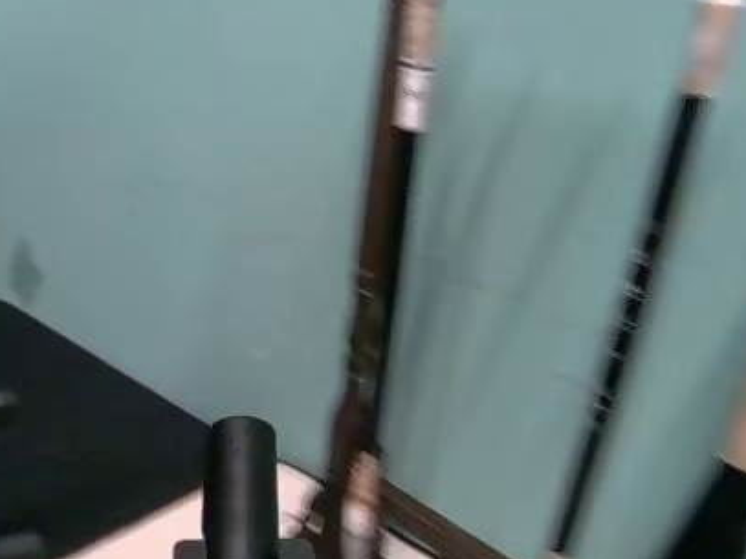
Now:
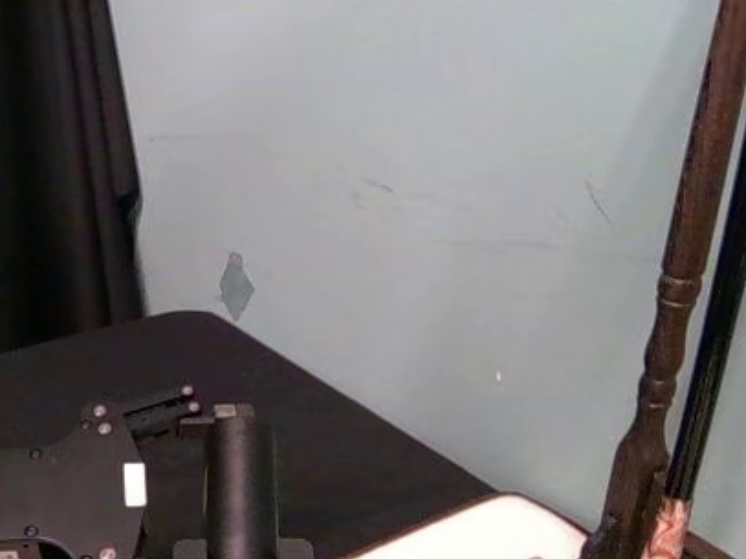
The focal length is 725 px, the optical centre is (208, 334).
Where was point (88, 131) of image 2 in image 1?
out of view
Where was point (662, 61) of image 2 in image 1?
[371, 82]
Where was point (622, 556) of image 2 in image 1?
[336, 506]
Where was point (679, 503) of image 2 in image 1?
[372, 458]
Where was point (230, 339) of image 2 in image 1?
[18, 327]
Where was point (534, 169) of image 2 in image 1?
[279, 170]
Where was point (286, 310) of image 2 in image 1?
[74, 298]
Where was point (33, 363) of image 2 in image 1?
out of view
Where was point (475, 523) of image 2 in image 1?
hidden
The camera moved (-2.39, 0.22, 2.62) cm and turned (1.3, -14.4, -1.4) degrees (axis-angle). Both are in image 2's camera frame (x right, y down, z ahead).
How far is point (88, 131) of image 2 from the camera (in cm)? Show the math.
Match in image 1: out of view, so can't triangulate
Depth ≈ 86.7 cm
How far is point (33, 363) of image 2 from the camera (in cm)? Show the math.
Match in image 1: out of view, so can't triangulate
Depth ≈ 69.6 cm
